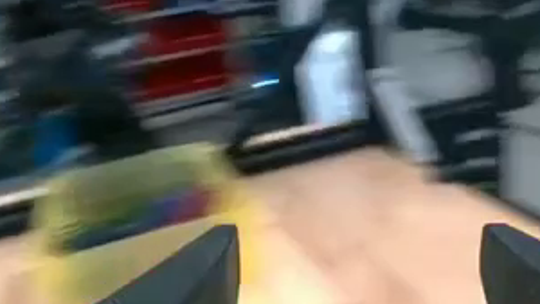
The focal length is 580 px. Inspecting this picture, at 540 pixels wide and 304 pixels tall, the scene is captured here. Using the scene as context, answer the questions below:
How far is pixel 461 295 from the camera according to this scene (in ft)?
1.365

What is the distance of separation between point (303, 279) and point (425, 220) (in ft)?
0.467

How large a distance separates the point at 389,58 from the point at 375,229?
1.125 feet

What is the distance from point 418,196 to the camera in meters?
0.592

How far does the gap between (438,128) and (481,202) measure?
22.6 cm

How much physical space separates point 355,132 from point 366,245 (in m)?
0.344

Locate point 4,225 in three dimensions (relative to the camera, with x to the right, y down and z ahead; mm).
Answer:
(-306, 86, 697)

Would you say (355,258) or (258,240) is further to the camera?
(258,240)

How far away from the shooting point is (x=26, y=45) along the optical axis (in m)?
0.543

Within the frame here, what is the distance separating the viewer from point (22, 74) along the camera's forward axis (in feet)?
1.769

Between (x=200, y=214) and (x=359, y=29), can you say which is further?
(x=359, y=29)

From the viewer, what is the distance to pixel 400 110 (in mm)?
775

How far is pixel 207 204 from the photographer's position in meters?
0.619

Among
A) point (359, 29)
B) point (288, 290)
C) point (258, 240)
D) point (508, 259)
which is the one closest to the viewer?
point (508, 259)

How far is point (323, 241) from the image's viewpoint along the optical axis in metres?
0.531

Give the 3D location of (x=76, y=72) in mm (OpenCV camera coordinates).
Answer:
(-179, -74, 558)

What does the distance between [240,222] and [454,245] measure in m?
0.187

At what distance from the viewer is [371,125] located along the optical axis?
32.62 inches

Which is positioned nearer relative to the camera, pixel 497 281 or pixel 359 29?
pixel 497 281

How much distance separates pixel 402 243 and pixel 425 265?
44mm

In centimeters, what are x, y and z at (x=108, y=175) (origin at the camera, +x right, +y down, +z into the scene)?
(-17.9, 2.7, 67.0)

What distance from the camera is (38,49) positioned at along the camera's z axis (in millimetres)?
541

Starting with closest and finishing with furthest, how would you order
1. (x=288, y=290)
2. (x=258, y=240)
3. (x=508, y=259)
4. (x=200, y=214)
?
(x=508, y=259) → (x=288, y=290) → (x=258, y=240) → (x=200, y=214)
